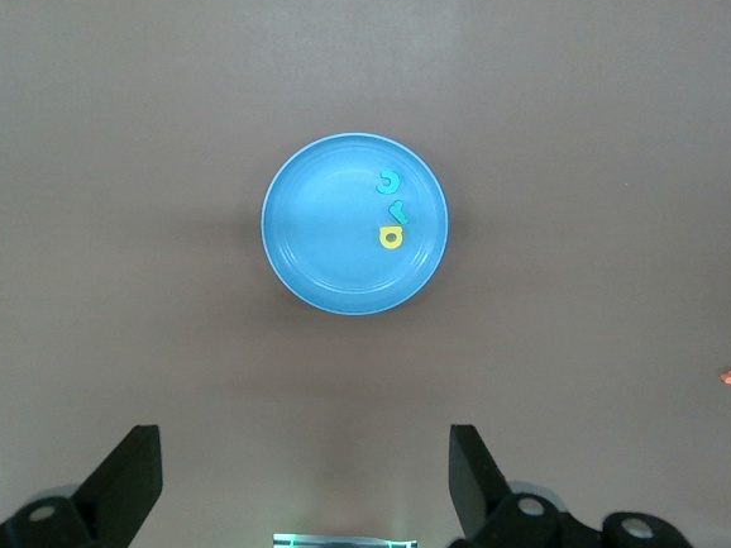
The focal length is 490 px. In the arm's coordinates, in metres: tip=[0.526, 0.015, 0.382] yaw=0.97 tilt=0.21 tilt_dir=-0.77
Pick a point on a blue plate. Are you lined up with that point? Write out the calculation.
Blue plate: pixel (318, 234)
Where the gripper would land: (340, 202)
Error right in the image ≈ -0.025 m
Error up in the image ≈ -0.035 m
Image right, in the arm's axes = (cos(yaw), sin(yaw)) = (cos(0.97), sin(0.97)) = (0.565, 0.825)
Image up, in the arm's axes = (-sin(yaw), cos(yaw)) = (-0.825, 0.565)
Move = error right × image right + error up × image up = -0.025 × (0.565, 0.825) + (-0.035) × (-0.825, 0.565) = (0.015, -0.040) m
New position = tip + move = (0.526, 0.015) + (0.015, -0.040) = (0.541, -0.025) m
Length of the move = √(0.015² + (-0.040)²) = 0.043 m
Lined up (within 0.02 m)? 0.043 ≥ 0.02, so no
